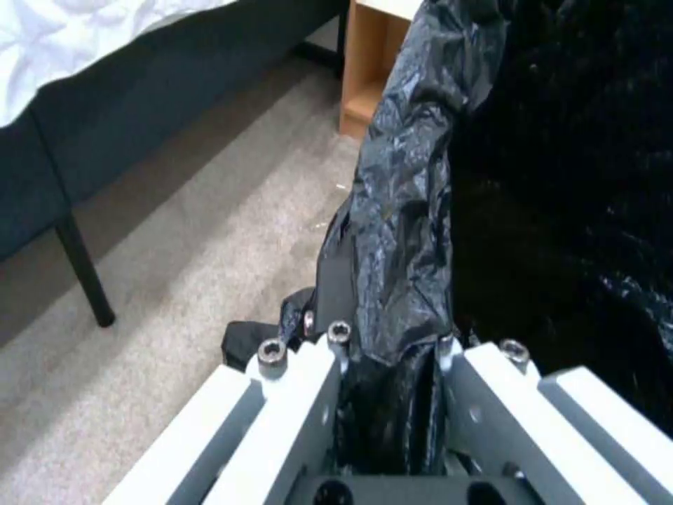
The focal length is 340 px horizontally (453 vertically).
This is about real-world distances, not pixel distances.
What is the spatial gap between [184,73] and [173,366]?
35.8 cm

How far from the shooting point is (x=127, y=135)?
49.6cm

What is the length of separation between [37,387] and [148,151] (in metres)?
0.314

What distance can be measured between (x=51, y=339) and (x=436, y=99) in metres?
0.674

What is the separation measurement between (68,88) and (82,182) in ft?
0.307

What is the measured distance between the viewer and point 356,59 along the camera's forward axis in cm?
94.2

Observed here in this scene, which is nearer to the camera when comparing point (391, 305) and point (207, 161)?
point (391, 305)

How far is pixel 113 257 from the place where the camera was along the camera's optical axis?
26.15 inches

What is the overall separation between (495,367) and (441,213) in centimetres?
4.8

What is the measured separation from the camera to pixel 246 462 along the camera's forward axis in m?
0.062

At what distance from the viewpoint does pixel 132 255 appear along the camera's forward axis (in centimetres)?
67.2

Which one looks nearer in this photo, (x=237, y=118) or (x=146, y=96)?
(x=146, y=96)

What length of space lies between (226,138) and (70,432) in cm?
63.1

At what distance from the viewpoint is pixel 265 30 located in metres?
0.722

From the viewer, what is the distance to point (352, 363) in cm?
9.5

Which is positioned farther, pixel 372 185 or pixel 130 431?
pixel 130 431

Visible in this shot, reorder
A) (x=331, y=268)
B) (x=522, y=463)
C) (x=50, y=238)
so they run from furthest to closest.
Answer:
(x=50, y=238) > (x=331, y=268) > (x=522, y=463)

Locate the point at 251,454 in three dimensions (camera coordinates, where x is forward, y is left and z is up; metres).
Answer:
(0.064, 0.016, -0.028)

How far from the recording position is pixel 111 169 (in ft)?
1.601

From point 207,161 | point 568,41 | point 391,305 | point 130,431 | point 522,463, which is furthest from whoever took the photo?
point 207,161

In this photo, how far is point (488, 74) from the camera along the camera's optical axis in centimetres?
15.5

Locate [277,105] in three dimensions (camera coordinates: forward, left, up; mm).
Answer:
(1073, 183, 341)

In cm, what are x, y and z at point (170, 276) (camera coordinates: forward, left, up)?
(65.2, 31.8, -3.7)
